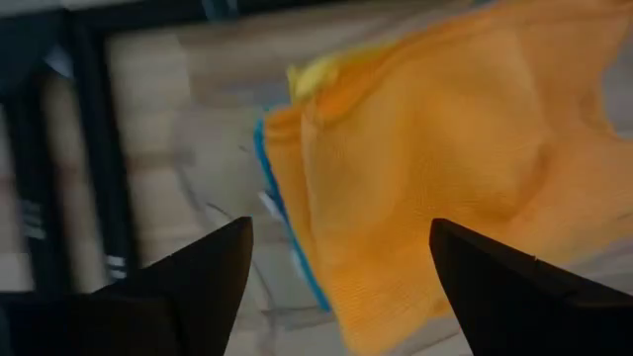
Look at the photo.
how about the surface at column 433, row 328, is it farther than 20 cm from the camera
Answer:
yep
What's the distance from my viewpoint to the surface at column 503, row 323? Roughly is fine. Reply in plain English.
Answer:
The surface at column 503, row 323 sits about 7 cm away.
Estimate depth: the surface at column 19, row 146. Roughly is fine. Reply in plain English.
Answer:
22 cm, roughly.
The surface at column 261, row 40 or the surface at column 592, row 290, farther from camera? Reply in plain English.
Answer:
The surface at column 261, row 40 lies farther out.
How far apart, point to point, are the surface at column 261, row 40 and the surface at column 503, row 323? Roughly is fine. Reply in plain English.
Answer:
23 cm
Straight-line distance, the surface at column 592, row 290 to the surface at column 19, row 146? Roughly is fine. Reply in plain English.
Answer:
My estimate is 31 cm.
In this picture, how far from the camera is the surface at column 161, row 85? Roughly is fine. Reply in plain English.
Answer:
Its depth is about 24 cm.
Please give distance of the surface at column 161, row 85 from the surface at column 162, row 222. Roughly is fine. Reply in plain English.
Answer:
Roughly 10 cm.
